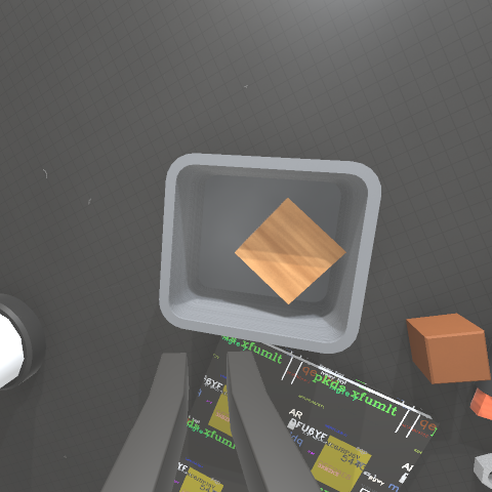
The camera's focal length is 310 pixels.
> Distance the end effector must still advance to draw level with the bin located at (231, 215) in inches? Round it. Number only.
5
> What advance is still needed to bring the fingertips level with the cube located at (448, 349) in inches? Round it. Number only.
2
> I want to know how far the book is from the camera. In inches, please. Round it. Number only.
9
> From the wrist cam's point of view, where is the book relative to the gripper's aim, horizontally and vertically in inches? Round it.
right by 3 and down by 5
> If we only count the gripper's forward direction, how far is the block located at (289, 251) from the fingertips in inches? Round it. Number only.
3
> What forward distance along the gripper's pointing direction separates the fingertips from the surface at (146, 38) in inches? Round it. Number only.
7
